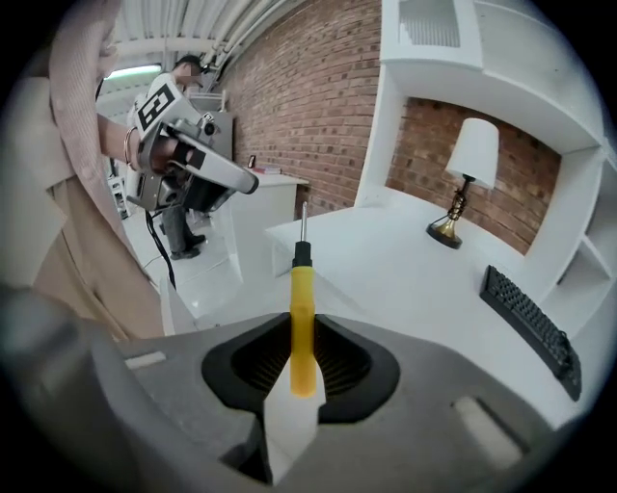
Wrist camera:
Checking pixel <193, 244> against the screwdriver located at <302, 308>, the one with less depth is the screwdriver located at <302, 308>.
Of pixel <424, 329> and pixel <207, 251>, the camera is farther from pixel <207, 251>.
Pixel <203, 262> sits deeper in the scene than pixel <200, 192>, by 1.10 m.
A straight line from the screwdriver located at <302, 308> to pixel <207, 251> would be 1.64 m long.
